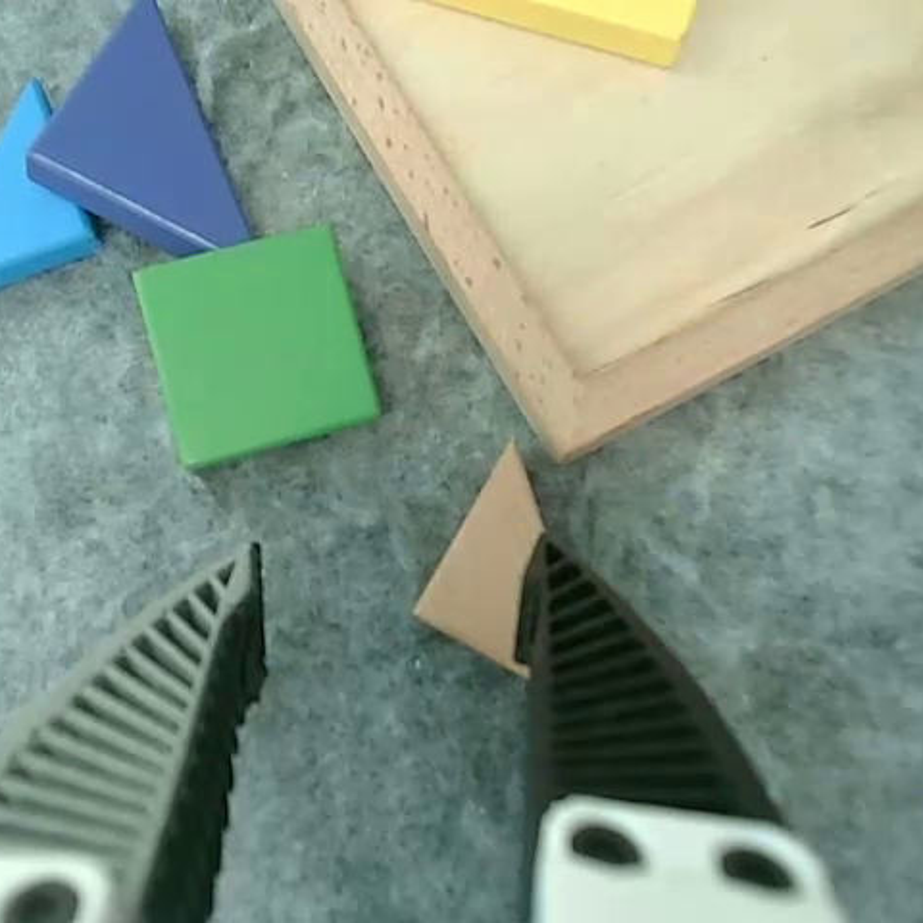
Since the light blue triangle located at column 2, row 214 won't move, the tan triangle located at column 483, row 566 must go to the left in the image to meet it.
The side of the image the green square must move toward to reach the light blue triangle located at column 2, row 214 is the left.
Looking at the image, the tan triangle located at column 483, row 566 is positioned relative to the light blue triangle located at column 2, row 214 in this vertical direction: down.
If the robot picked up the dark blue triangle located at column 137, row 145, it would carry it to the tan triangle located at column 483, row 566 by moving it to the right in the frame.
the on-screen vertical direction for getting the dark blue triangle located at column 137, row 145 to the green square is down
